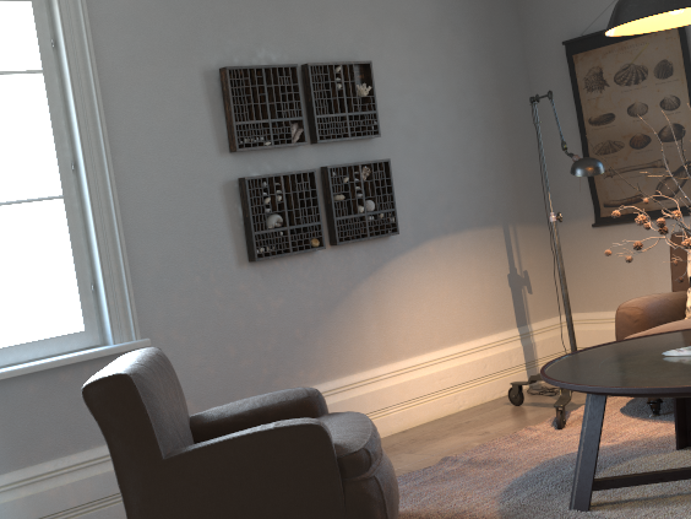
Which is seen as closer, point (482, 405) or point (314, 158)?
point (314, 158)

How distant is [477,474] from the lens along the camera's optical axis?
463cm

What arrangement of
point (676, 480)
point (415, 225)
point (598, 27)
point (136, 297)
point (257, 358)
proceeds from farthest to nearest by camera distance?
1. point (598, 27)
2. point (415, 225)
3. point (257, 358)
4. point (136, 297)
5. point (676, 480)

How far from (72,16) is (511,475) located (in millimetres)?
2717

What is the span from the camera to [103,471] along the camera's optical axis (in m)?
4.63

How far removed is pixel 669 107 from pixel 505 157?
0.98 metres

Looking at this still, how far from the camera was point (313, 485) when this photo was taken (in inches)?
135

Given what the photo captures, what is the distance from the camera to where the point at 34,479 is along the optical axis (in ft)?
14.5

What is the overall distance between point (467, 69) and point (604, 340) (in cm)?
184

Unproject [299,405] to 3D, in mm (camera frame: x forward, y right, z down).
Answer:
(4062, -173, 543)

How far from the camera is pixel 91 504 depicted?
15.0 feet

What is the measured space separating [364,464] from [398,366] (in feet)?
8.08

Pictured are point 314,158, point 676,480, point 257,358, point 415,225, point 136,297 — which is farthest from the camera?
point 415,225

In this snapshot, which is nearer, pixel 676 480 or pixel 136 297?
pixel 676 480

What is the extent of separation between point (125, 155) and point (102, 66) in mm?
412

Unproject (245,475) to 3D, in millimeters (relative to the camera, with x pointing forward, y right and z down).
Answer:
(3417, -315, 679)

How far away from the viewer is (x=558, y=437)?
509cm

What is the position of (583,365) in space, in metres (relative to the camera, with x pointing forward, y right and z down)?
(4.13, 0.87, 0.39)

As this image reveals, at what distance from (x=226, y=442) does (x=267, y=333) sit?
1.94 m

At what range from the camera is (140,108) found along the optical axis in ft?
16.2

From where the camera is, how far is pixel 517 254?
6726mm

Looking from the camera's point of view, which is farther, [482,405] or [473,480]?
[482,405]

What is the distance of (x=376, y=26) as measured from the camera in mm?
6060
